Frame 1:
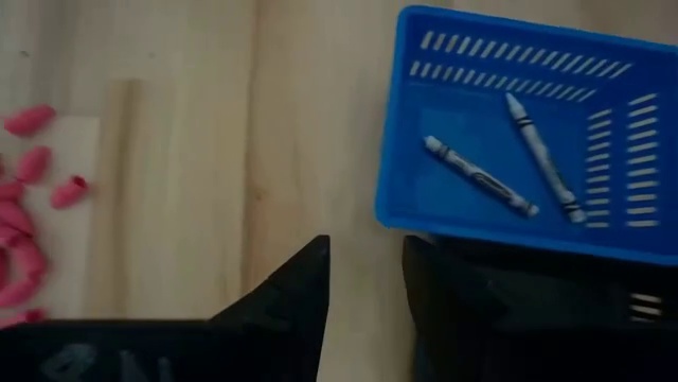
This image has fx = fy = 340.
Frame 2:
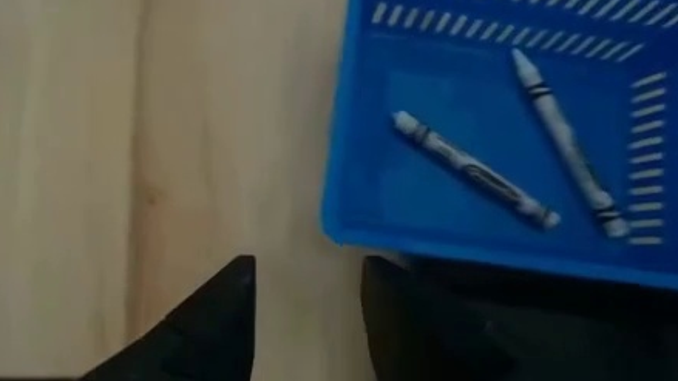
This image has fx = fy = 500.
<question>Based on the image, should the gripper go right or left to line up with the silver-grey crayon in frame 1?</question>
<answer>right</answer>
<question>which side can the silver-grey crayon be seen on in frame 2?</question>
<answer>right</answer>
